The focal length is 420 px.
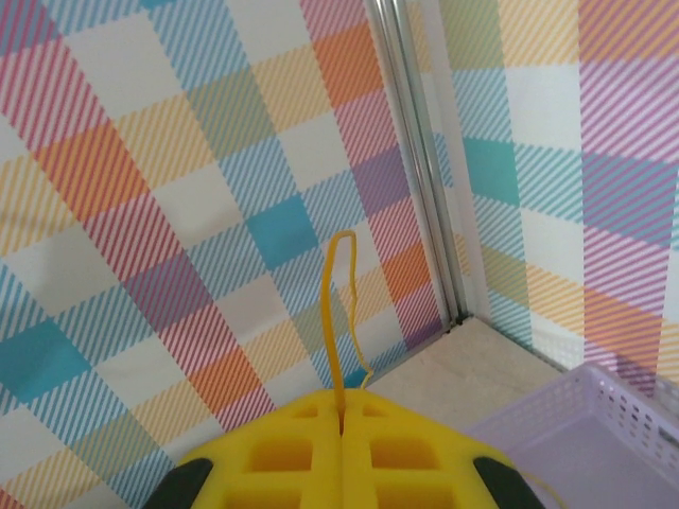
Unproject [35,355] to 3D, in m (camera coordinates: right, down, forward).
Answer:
(-0.366, 0.122, 0.505)

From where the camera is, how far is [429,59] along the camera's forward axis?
553 mm

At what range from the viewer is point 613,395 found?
1.595 feet

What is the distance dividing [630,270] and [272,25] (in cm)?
49.4

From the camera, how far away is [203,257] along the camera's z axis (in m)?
0.56

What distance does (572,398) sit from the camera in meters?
0.52

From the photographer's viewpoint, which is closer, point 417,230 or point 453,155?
point 453,155

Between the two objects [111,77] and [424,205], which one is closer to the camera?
[111,77]

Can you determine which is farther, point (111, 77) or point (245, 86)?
point (245, 86)

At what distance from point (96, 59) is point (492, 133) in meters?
0.46

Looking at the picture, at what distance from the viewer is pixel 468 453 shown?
0.211 feet

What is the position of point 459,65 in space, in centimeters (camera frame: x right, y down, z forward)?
(15.5, -23.5, 51.1)

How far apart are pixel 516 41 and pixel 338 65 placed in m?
0.22

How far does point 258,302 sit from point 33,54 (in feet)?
1.28

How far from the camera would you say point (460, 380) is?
2.130 ft

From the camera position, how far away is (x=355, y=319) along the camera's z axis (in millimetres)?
717

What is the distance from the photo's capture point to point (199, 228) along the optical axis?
1.785ft

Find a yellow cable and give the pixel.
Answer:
(328, 302)
